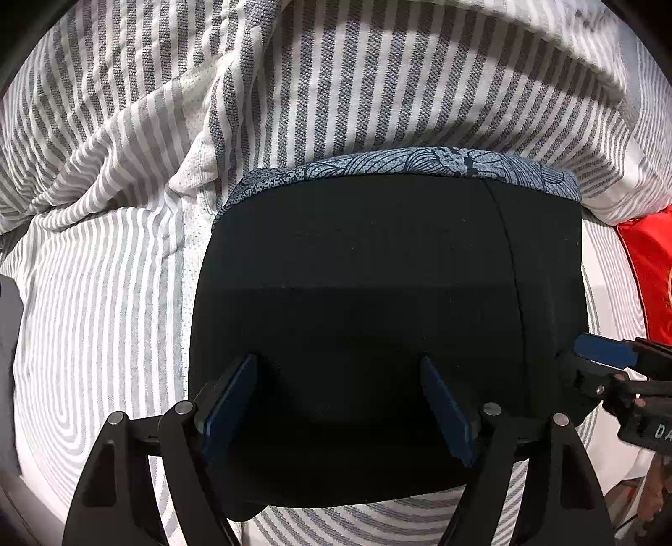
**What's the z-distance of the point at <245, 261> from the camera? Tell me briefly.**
Maybe 12.9 cm.

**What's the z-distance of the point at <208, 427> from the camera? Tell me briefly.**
Maybe 6.3 cm.

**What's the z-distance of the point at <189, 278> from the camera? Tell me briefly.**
Maybe 20.0 cm.

